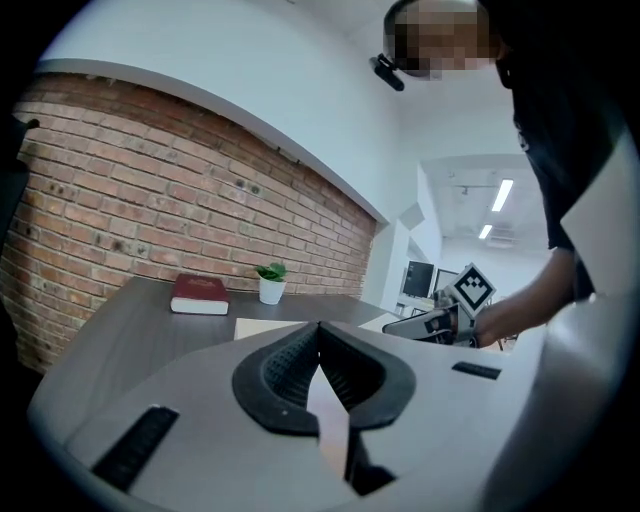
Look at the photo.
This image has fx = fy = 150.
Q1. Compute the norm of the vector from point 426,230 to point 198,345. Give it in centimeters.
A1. approx 304.2 centimeters

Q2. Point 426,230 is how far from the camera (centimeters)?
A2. About 231.8 centimeters from the camera.

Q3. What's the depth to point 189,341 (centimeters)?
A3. 22.2 centimeters or so.

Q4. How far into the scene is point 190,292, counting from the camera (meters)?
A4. About 0.343 meters from the camera.

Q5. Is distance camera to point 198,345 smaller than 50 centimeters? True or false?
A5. True.

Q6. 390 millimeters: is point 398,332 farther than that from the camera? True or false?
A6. False.

